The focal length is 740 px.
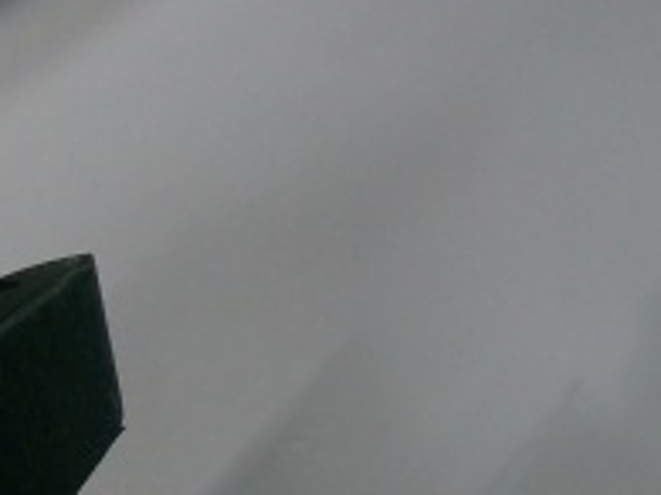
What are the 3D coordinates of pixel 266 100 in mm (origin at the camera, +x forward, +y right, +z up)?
(167, -13, 32)

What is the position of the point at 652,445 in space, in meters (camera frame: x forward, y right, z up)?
(0.113, 0.052, -0.032)

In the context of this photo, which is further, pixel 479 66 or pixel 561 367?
pixel 479 66

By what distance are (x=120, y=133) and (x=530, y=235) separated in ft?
0.299

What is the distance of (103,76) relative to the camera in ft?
0.588

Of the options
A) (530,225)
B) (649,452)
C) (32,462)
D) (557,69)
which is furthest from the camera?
(557,69)

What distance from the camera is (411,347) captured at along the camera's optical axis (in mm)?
129

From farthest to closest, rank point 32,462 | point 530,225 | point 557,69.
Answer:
1. point 557,69
2. point 530,225
3. point 32,462

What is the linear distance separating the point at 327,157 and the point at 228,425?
0.059 m

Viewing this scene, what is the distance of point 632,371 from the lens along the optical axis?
0.394 ft

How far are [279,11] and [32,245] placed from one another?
0.078 meters

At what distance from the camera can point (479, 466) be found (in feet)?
0.379

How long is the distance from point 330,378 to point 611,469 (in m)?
0.050

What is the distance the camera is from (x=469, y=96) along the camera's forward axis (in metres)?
0.160

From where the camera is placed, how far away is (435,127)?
6.15 inches

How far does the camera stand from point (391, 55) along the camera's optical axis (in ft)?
0.555

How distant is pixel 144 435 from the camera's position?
12.9cm

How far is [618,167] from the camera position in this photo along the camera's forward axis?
14.3cm

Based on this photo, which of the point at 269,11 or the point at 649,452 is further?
the point at 269,11

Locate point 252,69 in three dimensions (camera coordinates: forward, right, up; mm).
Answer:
(173, -17, 40)

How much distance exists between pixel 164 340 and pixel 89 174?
46 mm

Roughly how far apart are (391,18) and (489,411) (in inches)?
3.89

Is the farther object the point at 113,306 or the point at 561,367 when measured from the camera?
the point at 113,306
